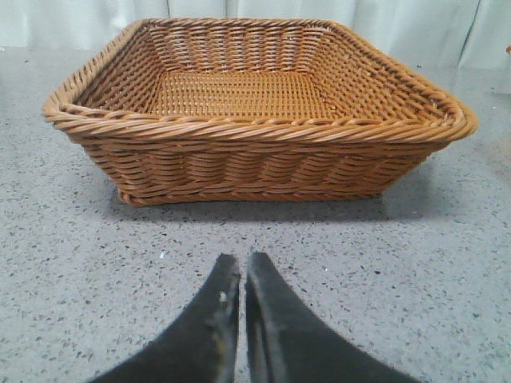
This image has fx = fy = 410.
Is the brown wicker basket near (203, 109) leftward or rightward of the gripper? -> left
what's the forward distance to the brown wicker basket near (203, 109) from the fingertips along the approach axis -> 29.2 cm
